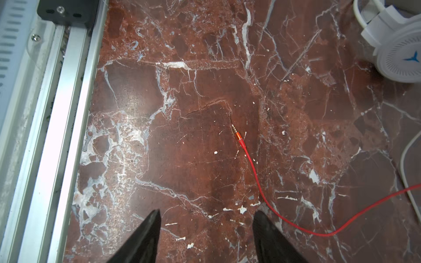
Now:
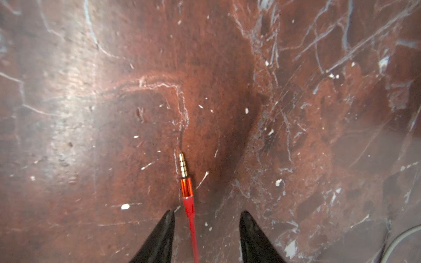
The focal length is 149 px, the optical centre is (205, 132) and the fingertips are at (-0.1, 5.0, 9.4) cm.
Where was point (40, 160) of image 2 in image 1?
[185, 135]
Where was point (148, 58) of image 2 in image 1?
[213, 94]
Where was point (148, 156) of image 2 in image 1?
[220, 128]
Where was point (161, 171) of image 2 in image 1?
[226, 134]
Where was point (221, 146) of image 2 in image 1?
[248, 119]
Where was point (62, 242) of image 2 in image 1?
[194, 172]
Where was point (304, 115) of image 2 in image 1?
[280, 98]
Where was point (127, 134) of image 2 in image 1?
[211, 121]
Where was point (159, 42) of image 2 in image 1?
[216, 88]
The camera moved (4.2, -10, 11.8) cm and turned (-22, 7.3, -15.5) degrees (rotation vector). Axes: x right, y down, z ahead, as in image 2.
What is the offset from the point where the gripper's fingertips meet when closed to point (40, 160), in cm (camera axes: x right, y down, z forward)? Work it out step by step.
Match in image 1: (185, 135)
Lens distortion: small
With the camera's turn undone = (185, 135) rotated by (22, -7.3, 15.5) degrees = (171, 66)
Disparity in x = 171 - 40 = 131 px
Pixels from centre = 171 - 205 = -34 px
Depth = (focal length * move right - pixels from centre * move ahead) / disparity = (149 * 4.2 - (-34) * 11.8) / 131 = (625.8 - (-401.2)) / 131 = 1027 / 131 = 7.8 cm
Right of the camera = (x - centre x) * depth / focal length = (40 - 205) * 7.8 / 149 = -8.6 cm
Down from the camera = (y - centre y) * depth / focal length = (160 - 132) * 7.8 / 149 = 1.5 cm
Offset = (right, down, depth) - fingertips = (-8.6, 1.5, 7.8) - (-0.1, 5.0, 9.4) = (-8.5, -3.5, -1.6) cm
Between the fingers? no
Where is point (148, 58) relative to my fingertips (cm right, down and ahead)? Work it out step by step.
Match in image 1: (213, 94)
Lens distortion: small
With the camera's turn undone = (213, 94) rotated by (22, -7.3, 15.5) degrees = (214, 25)
Disparity in x = 214 - 148 = 66 px
Pixels from centre = 214 - 205 = 9 px
Depth = (focal length * move right - pixels from centre * move ahead) / disparity = (149 * 4.2 - 9 * 11.8) / 66 = (625.8 - 106.2) / 66 = 519.6 / 66 = 7.9 cm
Right of the camera ≈ -3.0 cm
Down from the camera ≈ -3.7 cm
Offset = (right, down, depth) - fingertips = (-3.0, -3.7, 7.9) - (-0.1, 5.0, 9.4) = (-2.9, -8.7, -1.5) cm
Between the fingers? no
